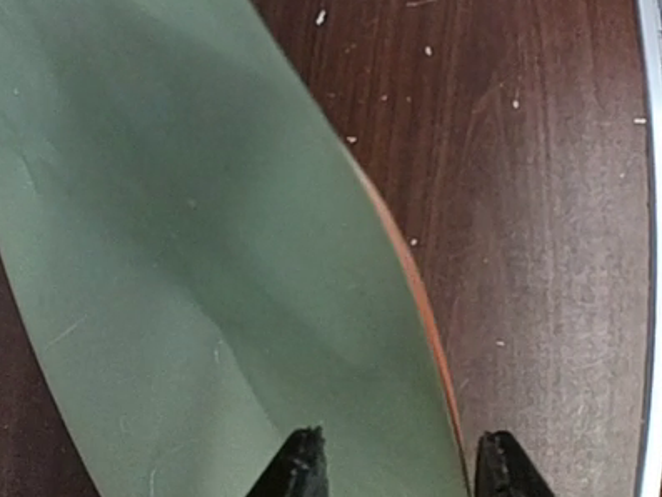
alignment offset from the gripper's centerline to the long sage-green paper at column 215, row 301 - Left 94 millimetres, down 88 millimetres
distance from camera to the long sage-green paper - 272 millimetres
